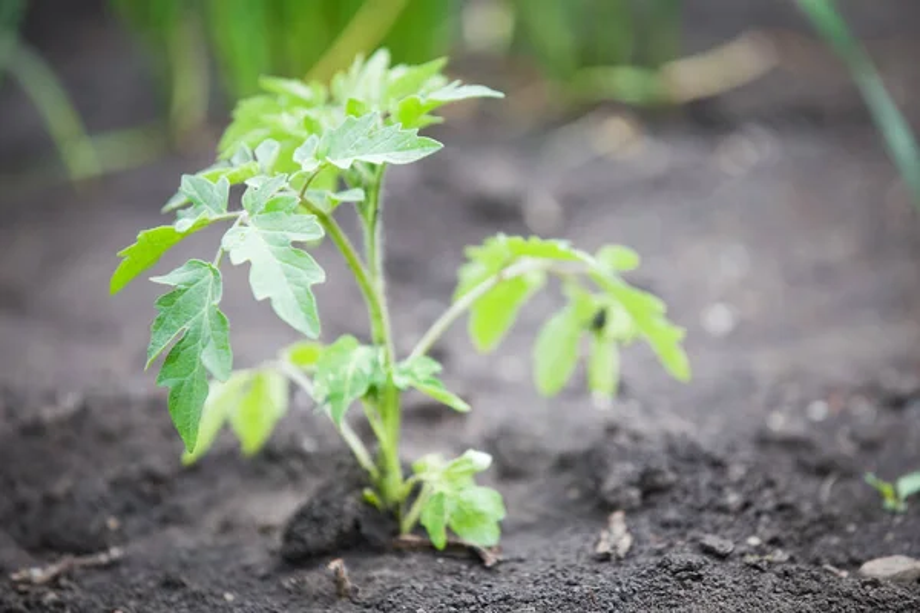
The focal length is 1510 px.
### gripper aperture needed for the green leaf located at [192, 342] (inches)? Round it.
1 in

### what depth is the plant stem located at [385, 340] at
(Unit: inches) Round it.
22 in

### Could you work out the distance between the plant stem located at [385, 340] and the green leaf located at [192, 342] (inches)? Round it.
4 in

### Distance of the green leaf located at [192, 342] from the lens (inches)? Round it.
19 in

